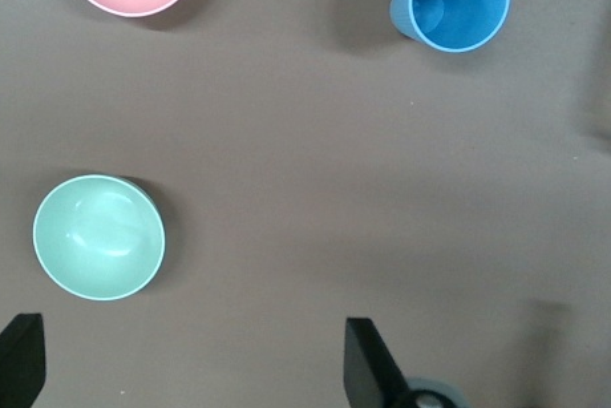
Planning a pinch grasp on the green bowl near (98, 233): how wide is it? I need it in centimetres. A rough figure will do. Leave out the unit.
13
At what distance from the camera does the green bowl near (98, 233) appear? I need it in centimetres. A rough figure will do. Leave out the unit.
57
